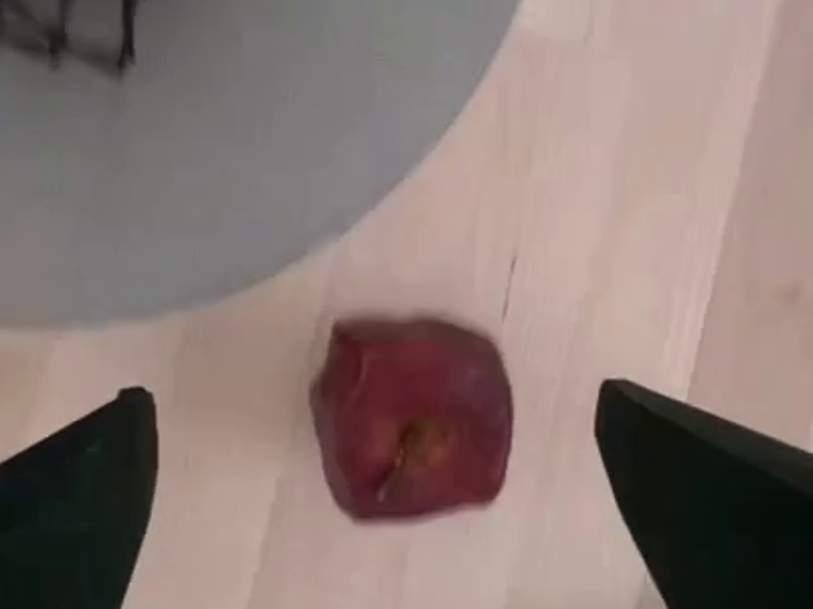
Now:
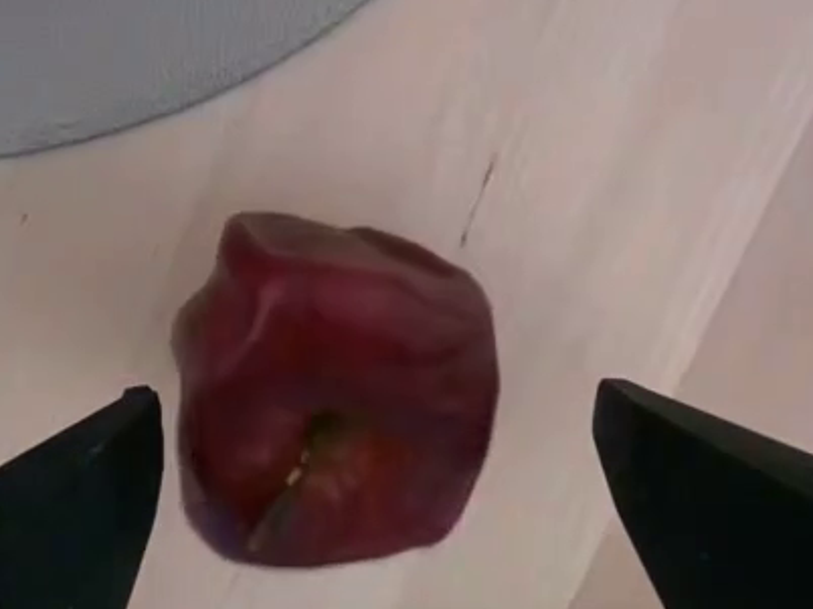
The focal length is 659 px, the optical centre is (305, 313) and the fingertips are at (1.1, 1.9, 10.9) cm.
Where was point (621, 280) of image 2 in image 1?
[623, 327]
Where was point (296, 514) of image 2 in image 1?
[401, 484]
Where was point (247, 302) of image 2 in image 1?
[355, 362]
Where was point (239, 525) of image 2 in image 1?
[369, 491]
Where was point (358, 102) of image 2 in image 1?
[415, 236]
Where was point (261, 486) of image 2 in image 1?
[379, 469]
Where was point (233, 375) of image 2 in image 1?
[355, 406]
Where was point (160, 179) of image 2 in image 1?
[292, 305]
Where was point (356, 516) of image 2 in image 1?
[437, 483]
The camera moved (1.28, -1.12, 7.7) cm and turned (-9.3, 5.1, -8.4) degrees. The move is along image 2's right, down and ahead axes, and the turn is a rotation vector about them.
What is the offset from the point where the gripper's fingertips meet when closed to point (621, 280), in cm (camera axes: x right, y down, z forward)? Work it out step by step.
Same point in image 1: (623, 327)
Lens distortion: small
With the camera's turn undone = (623, 327) rotated by (9.3, -5.1, 8.4) degrees = (557, 262)
Shift in x = 557 - 621 = -64 px
Pixels from centre = 557 - 305 = 252 px
Depth = (focal length * move right - pixels from centre * move ahead) / shift = (659 * 1.28 - 252 * 7.7) / (-64) = (843.52 - 1940.4) / (-64) = -1096.88 / (-64) = 17.1 cm
Right of the camera = (x - centre x) * depth / focal length = (621 - 305) * 17.1 / 659 = 8.2 cm
Down from the camera = (y - centre y) * depth / focal length = (280 - 313) * 17.1 / 659 = -0.9 cm
Offset = (right, down, depth) - fingertips = (8.2, -0.9, 17.1) - (1.1, 1.9, 10.9) = (7.1, -2.8, 6.2) cm
Between the fingers? no
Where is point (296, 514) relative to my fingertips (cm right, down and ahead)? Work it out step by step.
Same point in image 1: (401, 484)
Lens distortion: small
With the camera's turn undone = (401, 484) rotated by (9.3, -5.1, 8.4) degrees = (323, 380)
Shift in y = 380 - 514 = -134 px
Pixels from centre = 380 - 313 = 67 px
Depth = (focal length * move down - pixels from centre * move ahead) / shift = (659 * (-1.12) - 67 * 7.7) / (-134) = (-738.08 - 515.9) / (-134) = -1253.98 / (-134) = 9.4 cm
Right of the camera = (x - centre x) * depth / focal length = (296 - 305) * 9.4 / 659 = -0.1 cm
Down from the camera = (y - centre y) * depth / focal length = (514 - 313) * 9.4 / 659 = 2.9 cm
Offset = (right, down, depth) - fingertips = (-0.1, 2.9, 9.4) - (1.1, 1.9, 10.9) = (-1.2, 1.0, -1.5) cm
Between the fingers? yes
